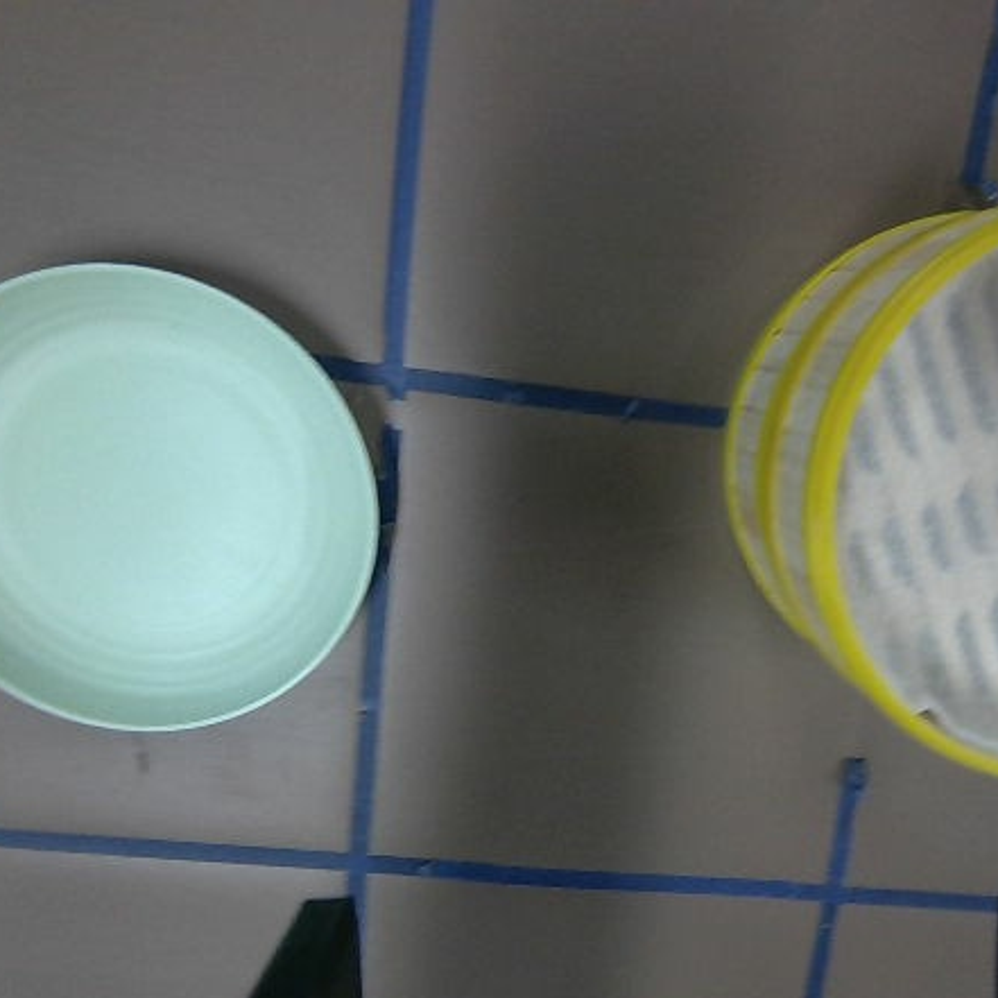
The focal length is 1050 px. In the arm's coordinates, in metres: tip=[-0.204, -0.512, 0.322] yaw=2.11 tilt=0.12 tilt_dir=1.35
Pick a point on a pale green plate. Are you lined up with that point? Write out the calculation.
Pale green plate: at (127, 499)
Spot straight below the gripper: (557, 532)
Error right in the picture ≈ -0.188 m
Error up in the picture ≈ 0.024 m
Picture right, in the arm's axes = (cos(yaw), sin(yaw)) = (cos(2.11), sin(2.11)) = (-0.513, 0.858)
Picture up, in the arm's axes = (-sin(yaw), cos(yaw)) = (-0.858, -0.513)
Move = error right × picture right + error up × picture up = -0.188 × (-0.513, 0.858) + 0.024 × (-0.858, -0.513) = (0.076, -0.174) m
Target = tip + move = (-0.204, -0.512) + (0.076, -0.174) = (-0.128, -0.686) m
Length of the move = √(0.076² + (-0.174)²) = 0.190 m
Lined up (within 0.02 m)? 0.190 ≥ 0.02, so no
